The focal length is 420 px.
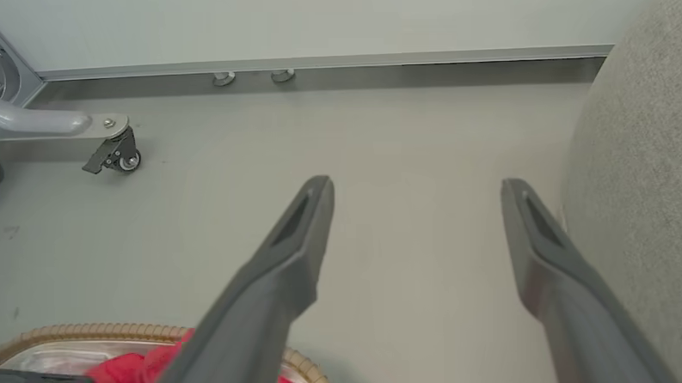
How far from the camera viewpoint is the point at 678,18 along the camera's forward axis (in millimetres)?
189

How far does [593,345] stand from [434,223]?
0.436 m

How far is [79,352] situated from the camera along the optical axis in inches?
13.74

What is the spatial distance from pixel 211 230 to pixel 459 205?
1.021ft

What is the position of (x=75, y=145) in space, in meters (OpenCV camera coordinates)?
(-0.422, -0.075, 0.726)

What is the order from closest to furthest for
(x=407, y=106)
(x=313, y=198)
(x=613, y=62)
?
(x=313, y=198), (x=613, y=62), (x=407, y=106)

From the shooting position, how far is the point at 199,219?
22.67 inches

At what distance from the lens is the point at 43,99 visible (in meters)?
0.828

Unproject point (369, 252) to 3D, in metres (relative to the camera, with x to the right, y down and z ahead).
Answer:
(0.034, 0.069, 0.491)

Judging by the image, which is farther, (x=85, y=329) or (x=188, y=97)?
(x=188, y=97)

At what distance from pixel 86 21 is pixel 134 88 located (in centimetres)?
17.5

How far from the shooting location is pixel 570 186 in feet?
1.029

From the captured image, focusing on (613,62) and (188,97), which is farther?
(188,97)

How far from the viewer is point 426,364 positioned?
407 millimetres

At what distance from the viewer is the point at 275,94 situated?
2.290 feet

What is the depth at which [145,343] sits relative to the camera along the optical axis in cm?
33.2

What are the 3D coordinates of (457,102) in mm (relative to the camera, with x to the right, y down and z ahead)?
(171, -131, 599)

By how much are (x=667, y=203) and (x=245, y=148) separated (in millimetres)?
546

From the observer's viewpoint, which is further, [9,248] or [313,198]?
[9,248]

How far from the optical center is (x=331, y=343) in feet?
1.450

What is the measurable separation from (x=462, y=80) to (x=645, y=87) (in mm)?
442

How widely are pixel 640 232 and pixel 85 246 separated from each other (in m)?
0.622

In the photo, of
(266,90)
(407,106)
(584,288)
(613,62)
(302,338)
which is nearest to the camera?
(584,288)
